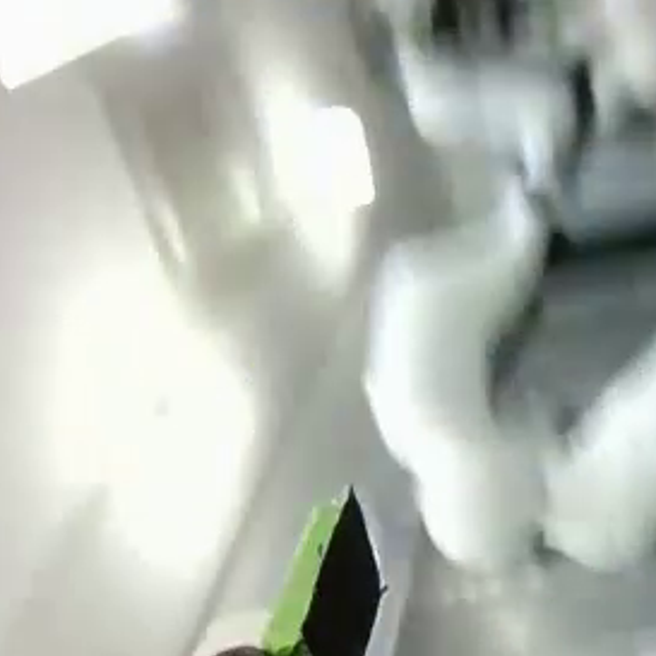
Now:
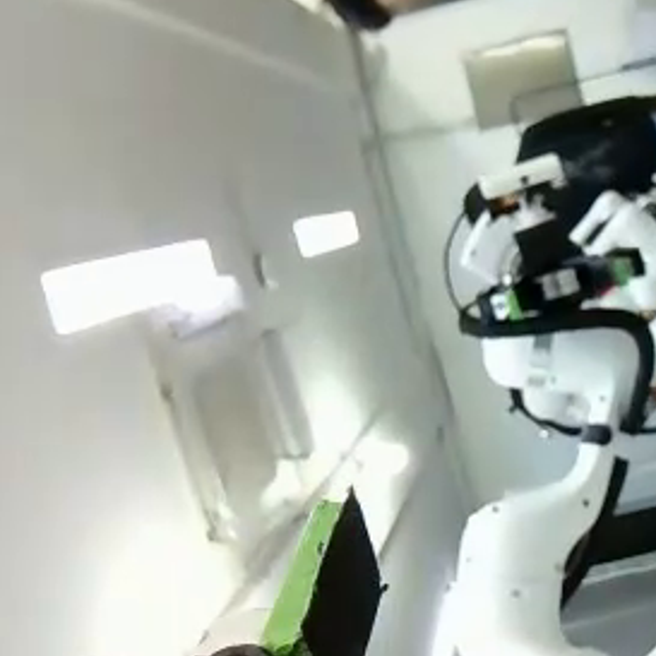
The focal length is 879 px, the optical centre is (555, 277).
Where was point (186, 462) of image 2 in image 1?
[138, 192]
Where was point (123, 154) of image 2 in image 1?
out of view
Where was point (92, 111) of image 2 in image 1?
out of view
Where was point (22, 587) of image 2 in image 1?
out of view
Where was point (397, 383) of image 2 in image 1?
[366, 96]
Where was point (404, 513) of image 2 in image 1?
[370, 230]
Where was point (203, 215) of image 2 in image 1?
out of view
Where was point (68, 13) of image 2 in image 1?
out of view
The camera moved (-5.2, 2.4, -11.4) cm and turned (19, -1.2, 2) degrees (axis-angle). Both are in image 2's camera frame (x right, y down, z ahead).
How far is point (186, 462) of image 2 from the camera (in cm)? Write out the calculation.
Match in image 1: (138, 192)
Lens distortion: too large to triangulate
Estimated depth: about 251.9 cm
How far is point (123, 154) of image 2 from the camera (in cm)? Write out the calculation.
Match in image 1: out of view, so can't triangulate
Estimated depth: about 260.8 cm
